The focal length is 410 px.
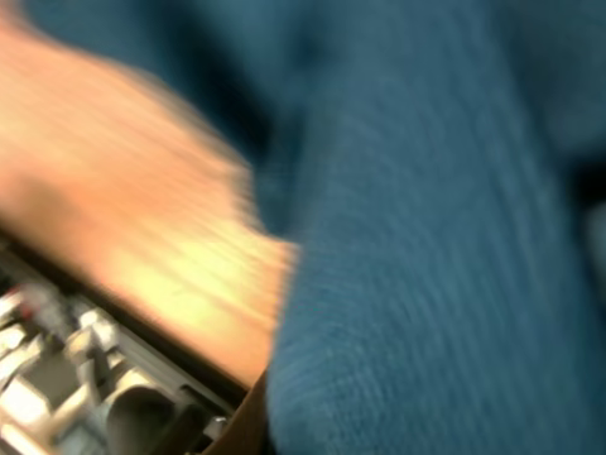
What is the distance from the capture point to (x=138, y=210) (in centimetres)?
25.8

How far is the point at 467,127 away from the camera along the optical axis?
91mm

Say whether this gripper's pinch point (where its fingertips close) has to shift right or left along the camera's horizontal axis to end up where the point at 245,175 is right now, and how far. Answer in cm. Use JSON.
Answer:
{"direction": "left", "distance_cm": 3.0}

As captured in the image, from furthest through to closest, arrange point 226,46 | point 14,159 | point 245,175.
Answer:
point 14,159
point 245,175
point 226,46

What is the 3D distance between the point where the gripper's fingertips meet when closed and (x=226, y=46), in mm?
125

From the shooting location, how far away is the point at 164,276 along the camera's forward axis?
288 millimetres

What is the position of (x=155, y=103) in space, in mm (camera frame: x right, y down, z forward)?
(-70, -59, 197)

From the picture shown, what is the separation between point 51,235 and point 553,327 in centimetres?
37.2

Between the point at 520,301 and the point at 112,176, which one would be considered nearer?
the point at 520,301

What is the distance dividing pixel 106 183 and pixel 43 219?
0.383 feet

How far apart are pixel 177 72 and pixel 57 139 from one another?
5.26 inches

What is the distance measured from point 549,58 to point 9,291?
0.452 m

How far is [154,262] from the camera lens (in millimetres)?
285

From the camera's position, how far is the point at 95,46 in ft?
0.623

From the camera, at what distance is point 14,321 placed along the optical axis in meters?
0.401

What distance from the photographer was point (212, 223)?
0.228 meters

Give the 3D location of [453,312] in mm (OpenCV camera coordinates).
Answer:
(29, 17, 79)

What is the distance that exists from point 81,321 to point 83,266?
0.061 m

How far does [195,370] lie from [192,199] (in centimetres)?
18.0

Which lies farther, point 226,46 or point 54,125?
point 54,125

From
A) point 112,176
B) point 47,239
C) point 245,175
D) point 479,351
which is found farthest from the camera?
point 47,239

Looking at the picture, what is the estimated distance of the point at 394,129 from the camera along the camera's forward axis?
0.093 metres

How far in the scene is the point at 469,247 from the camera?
0.271ft

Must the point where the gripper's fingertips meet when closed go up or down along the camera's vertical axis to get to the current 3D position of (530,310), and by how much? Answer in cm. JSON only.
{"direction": "up", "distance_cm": 1.8}

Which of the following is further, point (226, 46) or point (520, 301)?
point (226, 46)

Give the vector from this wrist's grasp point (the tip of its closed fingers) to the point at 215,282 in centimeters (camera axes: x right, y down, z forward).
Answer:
(-5.9, 0.0, 16.6)

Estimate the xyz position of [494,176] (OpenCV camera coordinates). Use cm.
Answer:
(4.2, -1.1, 8.8)
